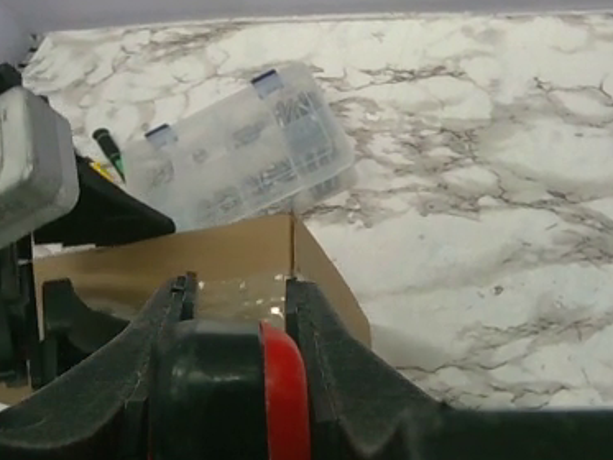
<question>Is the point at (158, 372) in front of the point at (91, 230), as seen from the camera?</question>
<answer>yes</answer>
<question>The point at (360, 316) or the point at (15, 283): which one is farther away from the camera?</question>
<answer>the point at (360, 316)</answer>
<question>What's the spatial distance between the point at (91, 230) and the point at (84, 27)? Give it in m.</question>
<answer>0.607 m</answer>
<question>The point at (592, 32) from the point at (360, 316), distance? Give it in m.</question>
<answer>0.342 m</answer>
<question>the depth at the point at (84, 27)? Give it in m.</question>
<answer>0.851 m</answer>
